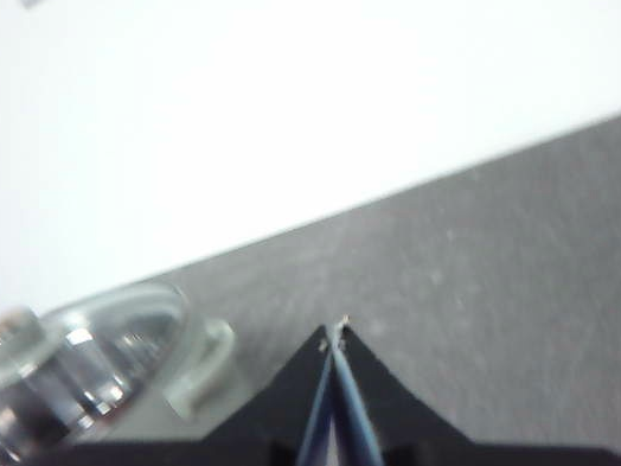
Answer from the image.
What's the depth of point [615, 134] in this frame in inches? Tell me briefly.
In this image, the depth of point [615, 134] is roughly 25.7 in.

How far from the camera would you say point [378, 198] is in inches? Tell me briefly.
Measured from the camera, point [378, 198] is 32.3 in away.

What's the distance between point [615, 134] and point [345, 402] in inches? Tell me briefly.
Point [615, 134] and point [345, 402] sit about 26.9 in from each other.

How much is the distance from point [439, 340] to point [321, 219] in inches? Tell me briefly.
Straight-line distance, point [439, 340] to point [321, 219]: 16.3 in.

